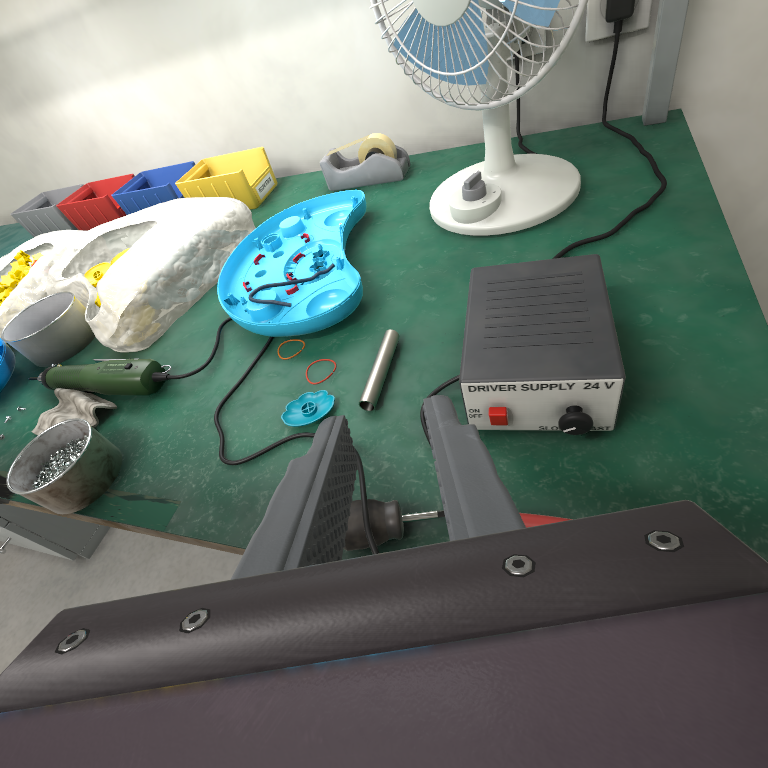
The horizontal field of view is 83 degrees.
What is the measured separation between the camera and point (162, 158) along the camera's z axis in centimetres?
101.4

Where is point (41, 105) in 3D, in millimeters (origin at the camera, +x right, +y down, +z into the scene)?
(-783, -637, 991)

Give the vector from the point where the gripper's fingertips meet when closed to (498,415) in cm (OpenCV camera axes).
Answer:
(8.7, 0.4, 15.3)

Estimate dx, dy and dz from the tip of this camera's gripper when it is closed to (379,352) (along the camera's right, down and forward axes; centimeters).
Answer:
(-0.7, -5.4, 27.3)

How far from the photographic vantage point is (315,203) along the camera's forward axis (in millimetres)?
718

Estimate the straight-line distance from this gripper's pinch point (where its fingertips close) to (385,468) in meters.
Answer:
0.203

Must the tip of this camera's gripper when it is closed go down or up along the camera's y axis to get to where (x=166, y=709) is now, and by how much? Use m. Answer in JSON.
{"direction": "down", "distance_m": 0.019}

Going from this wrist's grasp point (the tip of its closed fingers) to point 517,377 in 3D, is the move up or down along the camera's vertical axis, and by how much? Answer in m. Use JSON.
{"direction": "up", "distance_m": 0.025}

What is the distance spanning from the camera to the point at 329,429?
16.7cm

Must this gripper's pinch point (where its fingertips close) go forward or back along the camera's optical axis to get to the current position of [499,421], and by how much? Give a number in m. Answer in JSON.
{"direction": "forward", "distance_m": 0.163}

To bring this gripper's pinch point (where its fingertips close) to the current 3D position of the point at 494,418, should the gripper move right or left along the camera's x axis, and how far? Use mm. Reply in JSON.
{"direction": "right", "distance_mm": 85}

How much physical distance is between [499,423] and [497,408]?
0.057 feet

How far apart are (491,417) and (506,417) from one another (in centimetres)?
1.1

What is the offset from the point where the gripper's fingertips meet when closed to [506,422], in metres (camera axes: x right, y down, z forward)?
(0.096, 0.010, 0.163)

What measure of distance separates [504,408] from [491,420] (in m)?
0.016

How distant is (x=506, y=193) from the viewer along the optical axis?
0.579 metres

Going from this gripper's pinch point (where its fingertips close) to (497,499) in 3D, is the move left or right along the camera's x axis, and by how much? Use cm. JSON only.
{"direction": "right", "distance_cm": 2.3}

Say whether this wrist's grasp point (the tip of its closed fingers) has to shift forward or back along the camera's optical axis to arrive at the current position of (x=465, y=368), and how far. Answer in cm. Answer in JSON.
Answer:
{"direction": "forward", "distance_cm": 15.3}

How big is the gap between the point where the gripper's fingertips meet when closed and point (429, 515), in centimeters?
16.6

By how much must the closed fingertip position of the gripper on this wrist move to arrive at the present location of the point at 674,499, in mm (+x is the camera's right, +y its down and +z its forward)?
(200, 60, 117)
